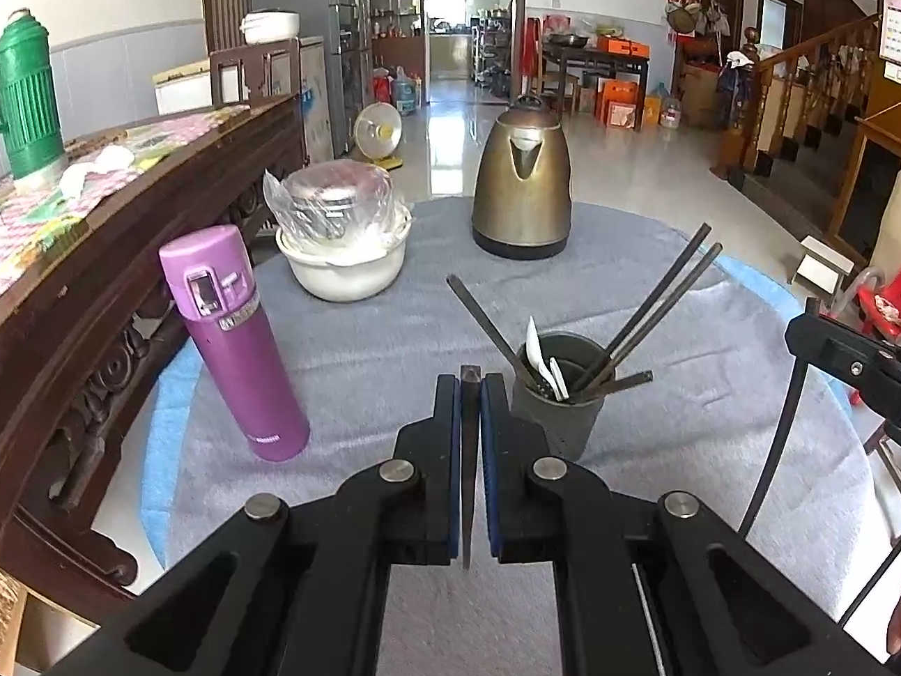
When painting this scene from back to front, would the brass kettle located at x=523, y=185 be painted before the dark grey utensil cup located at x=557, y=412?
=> Yes.
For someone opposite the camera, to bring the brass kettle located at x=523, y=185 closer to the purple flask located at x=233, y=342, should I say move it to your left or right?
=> Right.
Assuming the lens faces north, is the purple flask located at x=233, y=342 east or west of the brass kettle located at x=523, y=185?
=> West.
